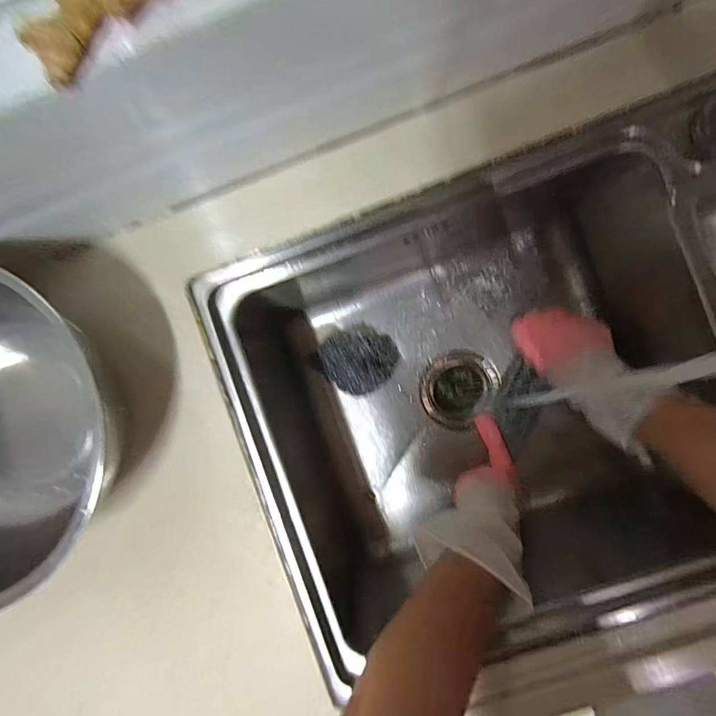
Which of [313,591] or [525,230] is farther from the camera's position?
[525,230]

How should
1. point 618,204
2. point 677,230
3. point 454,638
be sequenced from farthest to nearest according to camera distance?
point 618,204, point 677,230, point 454,638

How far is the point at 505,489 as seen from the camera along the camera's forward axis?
47.1cm

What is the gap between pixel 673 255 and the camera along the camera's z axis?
39.9 cm

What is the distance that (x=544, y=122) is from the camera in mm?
410

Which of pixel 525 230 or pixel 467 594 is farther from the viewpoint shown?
pixel 525 230

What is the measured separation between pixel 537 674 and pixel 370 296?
455 millimetres

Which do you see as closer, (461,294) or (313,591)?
(313,591)

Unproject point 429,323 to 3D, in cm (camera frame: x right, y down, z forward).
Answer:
(10.2, -4.9, 57.6)

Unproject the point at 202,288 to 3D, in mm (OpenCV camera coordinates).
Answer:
(-151, -67, 394)

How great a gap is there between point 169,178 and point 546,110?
0.37 meters

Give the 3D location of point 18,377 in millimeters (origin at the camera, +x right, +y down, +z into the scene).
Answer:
(-353, 20, 424)

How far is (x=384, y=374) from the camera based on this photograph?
54.3cm

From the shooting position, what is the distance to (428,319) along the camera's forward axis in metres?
0.57

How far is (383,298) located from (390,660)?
41.3cm

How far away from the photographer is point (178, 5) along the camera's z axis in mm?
220

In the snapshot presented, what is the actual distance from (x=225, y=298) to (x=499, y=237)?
36.8 cm

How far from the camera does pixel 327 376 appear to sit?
1.862 feet

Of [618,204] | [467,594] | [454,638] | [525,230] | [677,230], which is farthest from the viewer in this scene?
[525,230]

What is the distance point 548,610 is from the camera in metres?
0.40

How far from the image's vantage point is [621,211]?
44.3cm

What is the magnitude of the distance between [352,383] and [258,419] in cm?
17.3
